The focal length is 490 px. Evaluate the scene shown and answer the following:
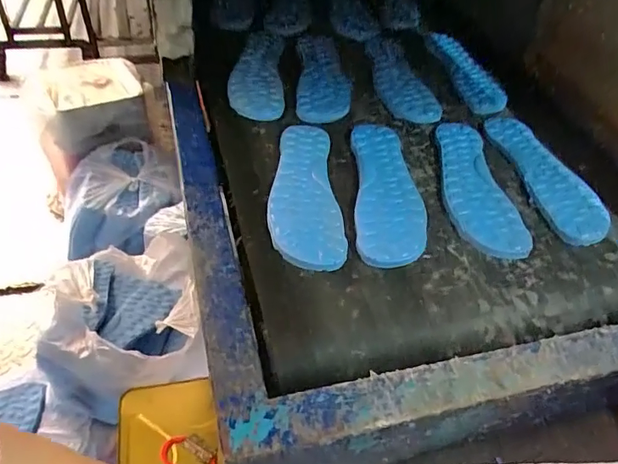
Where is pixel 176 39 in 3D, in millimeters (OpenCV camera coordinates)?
(-165, -239, 633)

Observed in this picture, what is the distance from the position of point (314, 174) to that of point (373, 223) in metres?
0.106

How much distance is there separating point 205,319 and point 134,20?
6.949ft

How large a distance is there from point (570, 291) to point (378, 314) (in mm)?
213

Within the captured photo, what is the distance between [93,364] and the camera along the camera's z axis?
0.747 metres

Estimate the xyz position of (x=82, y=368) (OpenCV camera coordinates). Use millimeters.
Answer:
(-359, 217, 774)

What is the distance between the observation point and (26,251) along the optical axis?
1.515 metres

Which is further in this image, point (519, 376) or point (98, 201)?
point (98, 201)

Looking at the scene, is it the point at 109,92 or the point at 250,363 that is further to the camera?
the point at 109,92

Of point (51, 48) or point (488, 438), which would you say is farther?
point (51, 48)

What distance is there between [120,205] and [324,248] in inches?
34.27

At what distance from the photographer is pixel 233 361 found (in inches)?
16.01

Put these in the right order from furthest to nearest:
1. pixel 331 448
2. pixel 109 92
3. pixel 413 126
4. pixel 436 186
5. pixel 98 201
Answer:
pixel 109 92
pixel 98 201
pixel 413 126
pixel 436 186
pixel 331 448

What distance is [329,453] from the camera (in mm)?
381

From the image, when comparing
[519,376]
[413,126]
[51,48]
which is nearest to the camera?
[519,376]

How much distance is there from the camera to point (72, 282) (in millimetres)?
861

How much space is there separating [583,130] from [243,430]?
916 millimetres

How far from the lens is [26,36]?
1.912m

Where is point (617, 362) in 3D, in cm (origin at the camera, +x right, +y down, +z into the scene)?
(27.9, 11.8, 43.6)

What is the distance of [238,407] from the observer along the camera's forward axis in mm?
376

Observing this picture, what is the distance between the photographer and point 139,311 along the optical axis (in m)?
0.876

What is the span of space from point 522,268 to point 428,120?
0.288m

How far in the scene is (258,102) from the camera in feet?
2.270
